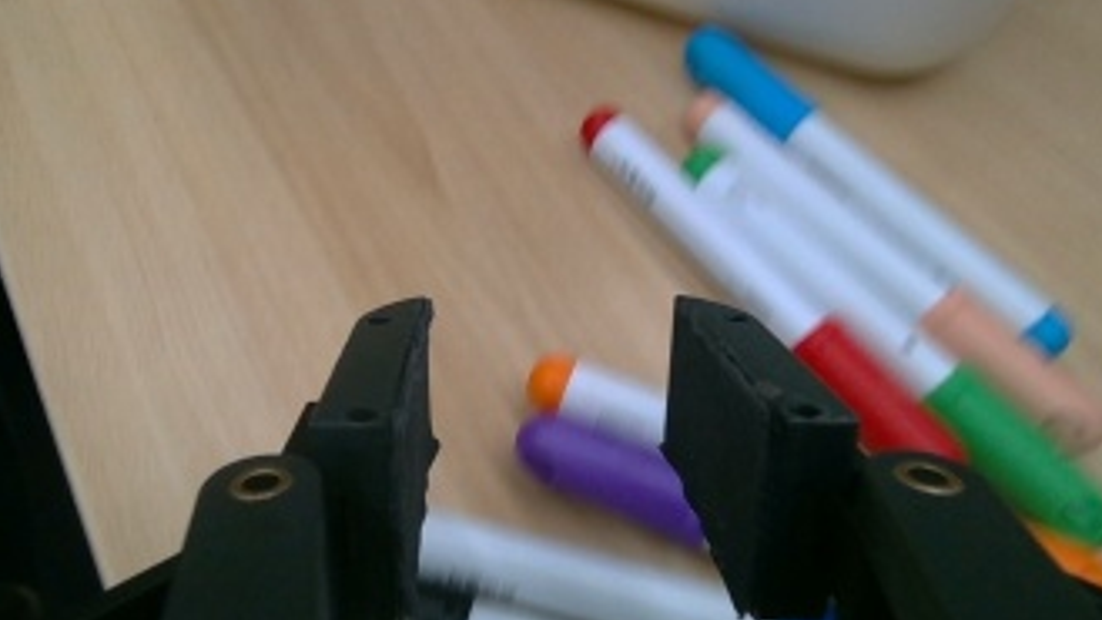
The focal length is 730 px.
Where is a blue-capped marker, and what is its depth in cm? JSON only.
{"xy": [731, 72], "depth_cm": 22.3}
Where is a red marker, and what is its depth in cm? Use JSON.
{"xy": [899, 427], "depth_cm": 17.0}
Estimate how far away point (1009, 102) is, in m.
0.237
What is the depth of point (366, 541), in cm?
7.3
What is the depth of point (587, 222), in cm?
21.6
